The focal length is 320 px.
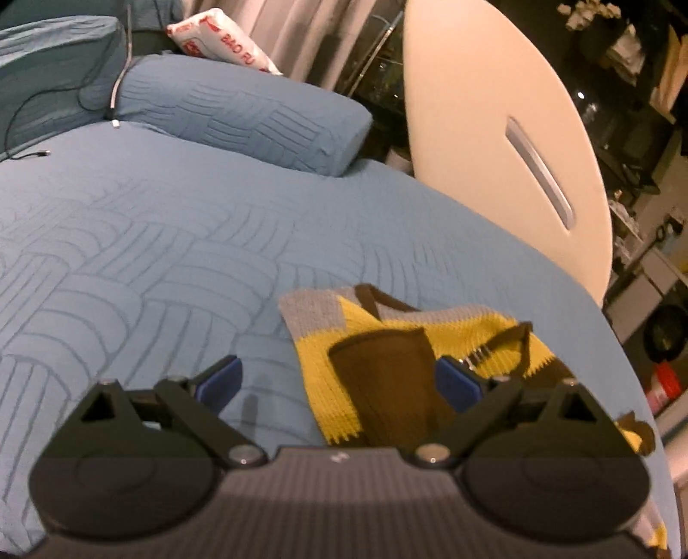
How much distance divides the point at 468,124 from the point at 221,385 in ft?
2.776

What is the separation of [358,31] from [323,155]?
1.504 m

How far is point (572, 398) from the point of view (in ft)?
0.247

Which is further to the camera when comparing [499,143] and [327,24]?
[327,24]

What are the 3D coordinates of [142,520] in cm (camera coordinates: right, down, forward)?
(-3.5, 4.1, 3.7)

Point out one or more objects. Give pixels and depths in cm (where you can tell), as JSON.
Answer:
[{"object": "blue cushion", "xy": [241, 112]}, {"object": "white printed bag", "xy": [224, 38]}, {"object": "knitted sweater", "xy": [386, 343]}, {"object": "blue quilted cover", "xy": [151, 241]}, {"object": "white rounded panel", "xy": [494, 141], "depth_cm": 71.6}, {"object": "cable", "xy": [115, 86]}]

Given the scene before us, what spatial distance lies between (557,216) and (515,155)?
0.750 ft

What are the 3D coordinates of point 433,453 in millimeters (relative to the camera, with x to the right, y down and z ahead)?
(20, 36, 61)

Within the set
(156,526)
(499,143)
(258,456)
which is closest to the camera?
(156,526)

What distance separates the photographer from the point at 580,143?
2.044 feet

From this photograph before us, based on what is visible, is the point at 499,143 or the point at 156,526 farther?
the point at 499,143

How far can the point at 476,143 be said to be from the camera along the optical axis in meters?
0.734

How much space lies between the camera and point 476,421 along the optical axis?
0.072 metres

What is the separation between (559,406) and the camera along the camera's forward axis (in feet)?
0.235

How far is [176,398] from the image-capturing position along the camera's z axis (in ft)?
0.265

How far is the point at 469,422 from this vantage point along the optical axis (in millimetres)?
72

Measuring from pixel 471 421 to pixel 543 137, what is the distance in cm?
88.9

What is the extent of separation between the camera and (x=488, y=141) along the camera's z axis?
0.721 m
